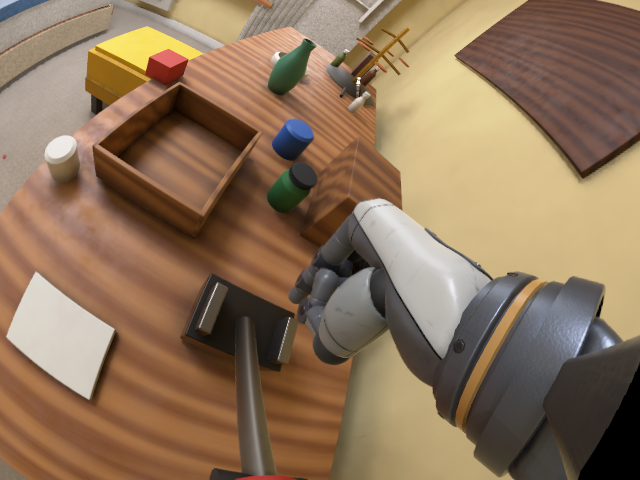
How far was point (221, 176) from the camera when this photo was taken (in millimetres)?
409

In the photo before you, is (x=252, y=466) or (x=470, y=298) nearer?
(x=470, y=298)

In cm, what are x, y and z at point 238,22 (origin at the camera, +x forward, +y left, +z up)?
(174.9, 81.5, 217.5)

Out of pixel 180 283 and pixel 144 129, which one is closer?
pixel 180 283

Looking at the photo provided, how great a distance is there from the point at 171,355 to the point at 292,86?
2.263ft

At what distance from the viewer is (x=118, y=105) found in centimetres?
32.5

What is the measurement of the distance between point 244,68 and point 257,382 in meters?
0.78

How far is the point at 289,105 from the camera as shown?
0.65 m

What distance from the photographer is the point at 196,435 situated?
223 mm

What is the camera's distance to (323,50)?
43.90 inches

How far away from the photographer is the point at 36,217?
187 millimetres

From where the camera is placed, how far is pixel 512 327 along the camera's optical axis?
0.159ft

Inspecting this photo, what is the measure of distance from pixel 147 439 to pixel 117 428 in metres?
0.04

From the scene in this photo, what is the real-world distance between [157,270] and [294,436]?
0.31 metres

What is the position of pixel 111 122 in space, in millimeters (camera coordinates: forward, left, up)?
(308, 378, 213)

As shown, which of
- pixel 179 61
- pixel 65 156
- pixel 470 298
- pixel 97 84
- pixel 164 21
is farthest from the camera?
pixel 164 21

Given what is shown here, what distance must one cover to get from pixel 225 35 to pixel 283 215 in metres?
2.67

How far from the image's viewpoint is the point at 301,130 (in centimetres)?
49.8

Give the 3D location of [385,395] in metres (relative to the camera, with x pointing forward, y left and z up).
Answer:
(0.451, -0.139, -0.331)

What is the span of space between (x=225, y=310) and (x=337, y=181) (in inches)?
11.64

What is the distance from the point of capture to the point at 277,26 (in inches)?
65.49

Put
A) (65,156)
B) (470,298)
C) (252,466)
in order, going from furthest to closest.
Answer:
(65,156) > (252,466) > (470,298)
